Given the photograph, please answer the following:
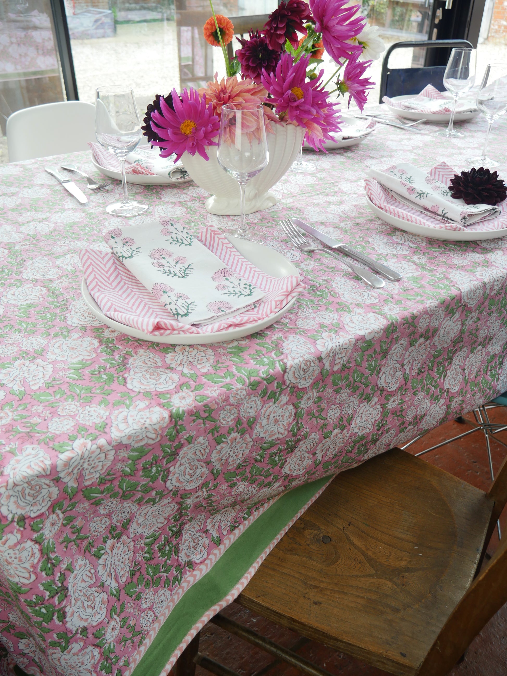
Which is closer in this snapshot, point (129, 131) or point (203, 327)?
point (203, 327)

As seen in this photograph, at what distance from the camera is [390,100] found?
1754 mm

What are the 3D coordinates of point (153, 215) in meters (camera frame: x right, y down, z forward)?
(-0.20, -0.24, 1.06)

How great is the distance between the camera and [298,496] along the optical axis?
84 cm

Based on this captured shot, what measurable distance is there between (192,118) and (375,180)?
15.3 inches

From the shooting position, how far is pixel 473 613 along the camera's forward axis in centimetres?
54

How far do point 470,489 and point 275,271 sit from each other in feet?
1.63

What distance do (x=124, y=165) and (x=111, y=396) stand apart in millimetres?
672

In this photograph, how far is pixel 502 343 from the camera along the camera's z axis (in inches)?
37.6

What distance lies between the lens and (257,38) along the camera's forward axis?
938 mm

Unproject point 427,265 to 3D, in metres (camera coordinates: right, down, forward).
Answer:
(0.29, -0.12, 0.89)

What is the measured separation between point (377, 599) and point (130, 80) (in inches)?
124

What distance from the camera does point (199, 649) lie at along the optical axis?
1.18 meters

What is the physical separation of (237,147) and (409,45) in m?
1.63

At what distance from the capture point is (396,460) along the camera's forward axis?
946 mm

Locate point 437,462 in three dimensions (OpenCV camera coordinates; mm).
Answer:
(571, 386, 1673)

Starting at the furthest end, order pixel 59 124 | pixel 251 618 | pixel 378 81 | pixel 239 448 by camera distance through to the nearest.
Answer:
pixel 378 81, pixel 59 124, pixel 251 618, pixel 239 448

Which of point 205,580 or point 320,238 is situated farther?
point 320,238

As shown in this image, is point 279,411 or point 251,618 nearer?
point 279,411

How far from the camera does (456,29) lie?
3.76m

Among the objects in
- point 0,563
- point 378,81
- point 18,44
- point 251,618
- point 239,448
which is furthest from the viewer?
point 378,81

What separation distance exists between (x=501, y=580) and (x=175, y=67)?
3.33 meters

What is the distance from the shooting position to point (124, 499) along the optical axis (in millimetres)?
602
